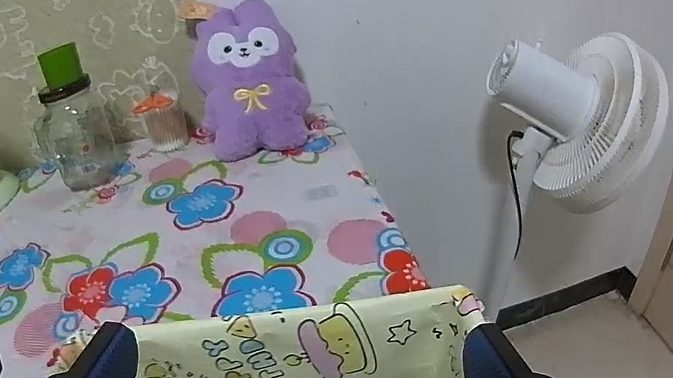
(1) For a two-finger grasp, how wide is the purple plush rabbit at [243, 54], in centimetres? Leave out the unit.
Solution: 11.8
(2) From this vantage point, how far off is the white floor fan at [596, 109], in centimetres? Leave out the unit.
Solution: 52.2
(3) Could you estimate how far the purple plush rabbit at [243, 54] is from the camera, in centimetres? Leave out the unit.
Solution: 53.5
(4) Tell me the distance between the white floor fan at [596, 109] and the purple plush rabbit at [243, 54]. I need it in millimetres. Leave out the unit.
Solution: 489
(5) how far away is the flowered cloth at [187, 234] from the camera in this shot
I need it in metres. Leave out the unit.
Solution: 0.429
